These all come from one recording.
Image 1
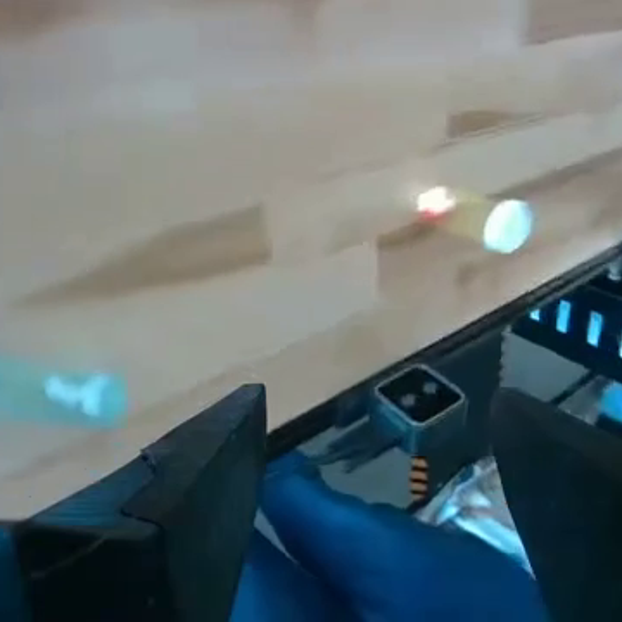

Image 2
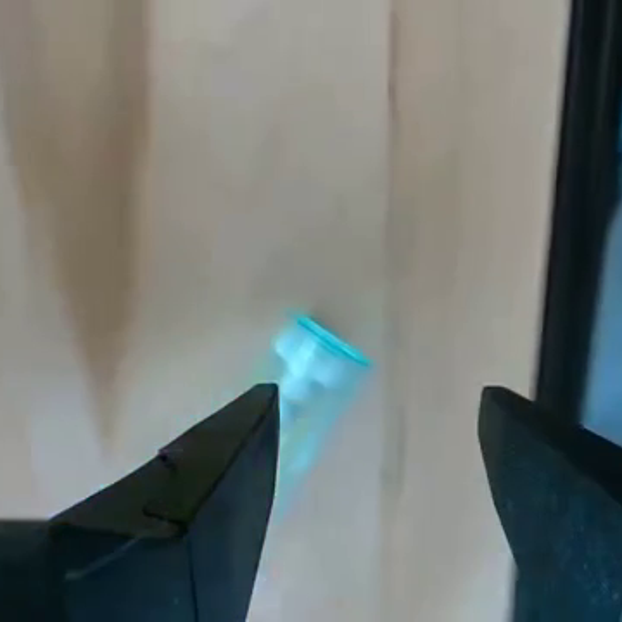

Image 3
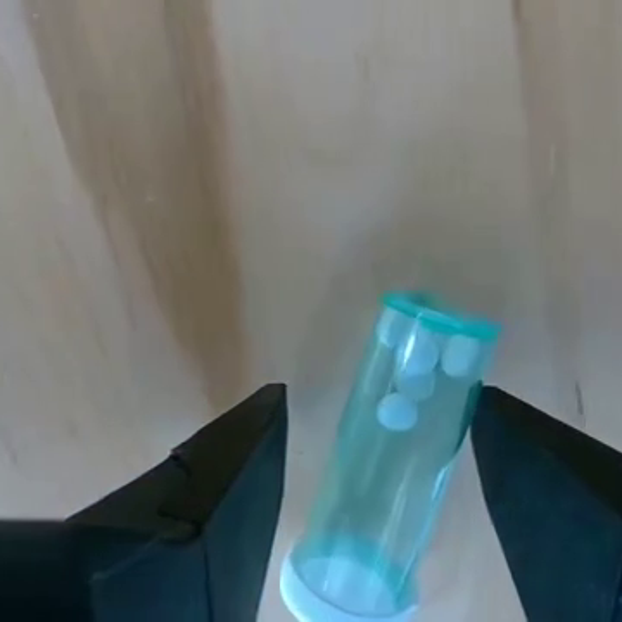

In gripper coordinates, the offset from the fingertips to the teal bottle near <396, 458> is 0.0 cm right, 0.2 cm down and 1.2 cm back.
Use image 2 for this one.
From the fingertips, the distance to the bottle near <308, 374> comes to 3.9 cm.
